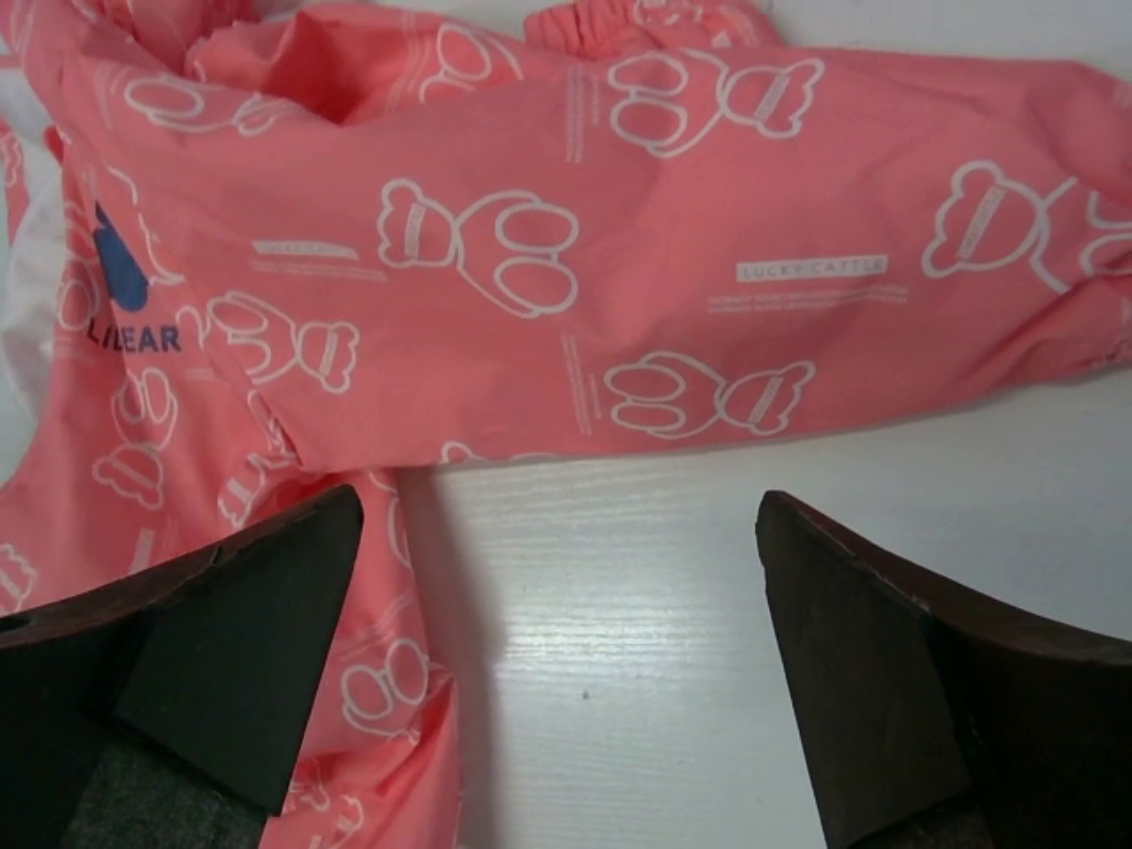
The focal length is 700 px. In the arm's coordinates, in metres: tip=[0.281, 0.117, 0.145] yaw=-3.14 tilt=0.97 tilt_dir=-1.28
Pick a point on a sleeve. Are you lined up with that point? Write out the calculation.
Sleeve: pixel (710, 267)
Going straight down, the gripper lands at: (701, 481)
Offset right in the image: about 0.017 m
Offset up in the image: about 0.068 m
Image right, in the arm's axes = (cos(yaw), sin(yaw)) = (cos(-3.14), sin(-3.14)) = (-1.000, -0.002)
Image up, in the arm's axes = (-sin(yaw), cos(yaw)) = (0.002, -1.000)
Move = offset right * image right + offset up * image up = 0.017 * (-1.000, -0.002) + 0.068 * (0.002, -1.000) = (-0.017, -0.068) m
Goal = tip + move = (0.281, 0.117) + (-0.017, -0.068) = (0.264, 0.049) m
Length of the move = sqrt((-0.017)^2 + (-0.068)^2) = 0.070 m
Lined up (within 0.02 m)? 0.070 >= 0.02, so no
